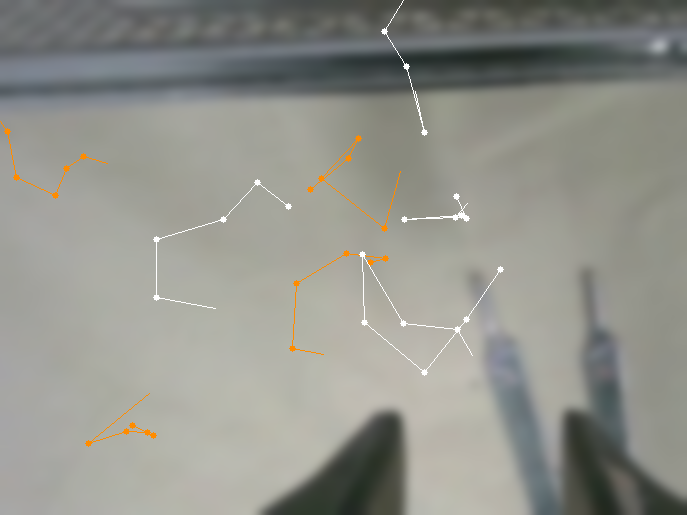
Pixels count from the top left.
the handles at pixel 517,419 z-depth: 20.8cm
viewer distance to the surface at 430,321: 19.6cm
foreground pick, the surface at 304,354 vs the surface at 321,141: the surface at 321,141
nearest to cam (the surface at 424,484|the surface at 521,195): the surface at 521,195
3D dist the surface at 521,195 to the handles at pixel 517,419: 6.6cm
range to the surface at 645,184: 16.9cm
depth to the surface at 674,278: 18.0cm
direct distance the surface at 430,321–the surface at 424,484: 5.6cm
